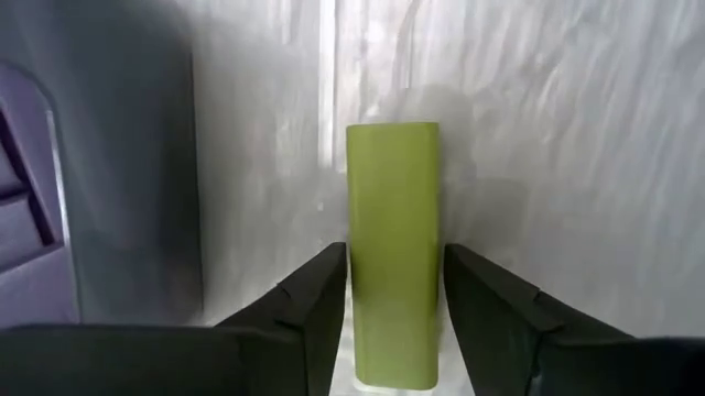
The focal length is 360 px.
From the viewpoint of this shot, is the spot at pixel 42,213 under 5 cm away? No
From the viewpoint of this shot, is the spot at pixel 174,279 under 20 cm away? Yes
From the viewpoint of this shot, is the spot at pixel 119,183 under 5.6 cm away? No
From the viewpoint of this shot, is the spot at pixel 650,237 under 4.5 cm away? No
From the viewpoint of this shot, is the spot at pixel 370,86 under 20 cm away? Yes
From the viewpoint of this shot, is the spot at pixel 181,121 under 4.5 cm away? No
